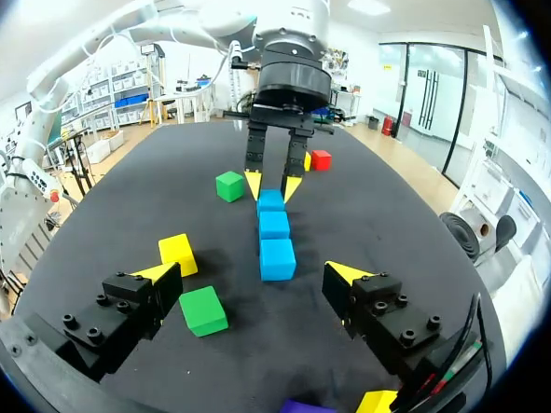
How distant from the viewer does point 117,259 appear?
0.169m

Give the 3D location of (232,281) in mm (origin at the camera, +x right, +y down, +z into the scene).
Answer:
(-41, 73, 180)

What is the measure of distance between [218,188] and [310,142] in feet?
1.065

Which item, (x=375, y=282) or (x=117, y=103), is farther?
(x=117, y=103)

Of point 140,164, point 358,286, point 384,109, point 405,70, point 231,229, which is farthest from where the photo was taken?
point 384,109

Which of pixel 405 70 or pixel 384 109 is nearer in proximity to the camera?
pixel 405 70

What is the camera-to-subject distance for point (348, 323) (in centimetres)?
7.3

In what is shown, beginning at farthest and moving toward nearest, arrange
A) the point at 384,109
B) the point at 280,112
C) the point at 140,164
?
the point at 384,109, the point at 140,164, the point at 280,112

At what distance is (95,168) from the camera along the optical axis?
1.789 metres

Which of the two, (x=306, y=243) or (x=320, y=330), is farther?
(x=306, y=243)

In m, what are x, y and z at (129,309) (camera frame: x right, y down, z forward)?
(-0.052, 0.039, 0.049)

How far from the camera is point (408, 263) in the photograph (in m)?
0.206

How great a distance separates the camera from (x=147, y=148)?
16.46 inches

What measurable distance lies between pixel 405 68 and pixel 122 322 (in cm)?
507.0

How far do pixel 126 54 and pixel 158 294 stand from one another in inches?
200.74

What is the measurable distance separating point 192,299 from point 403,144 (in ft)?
15.153

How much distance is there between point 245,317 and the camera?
15.1 centimetres

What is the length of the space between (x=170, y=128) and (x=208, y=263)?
56.2 centimetres

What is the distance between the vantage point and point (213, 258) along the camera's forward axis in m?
0.198

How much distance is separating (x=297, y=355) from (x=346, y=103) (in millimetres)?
4905

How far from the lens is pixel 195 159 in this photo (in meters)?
0.376

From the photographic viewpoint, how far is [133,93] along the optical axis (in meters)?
3.046

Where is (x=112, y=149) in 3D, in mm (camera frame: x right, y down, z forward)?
(-2498, -850, 2167)
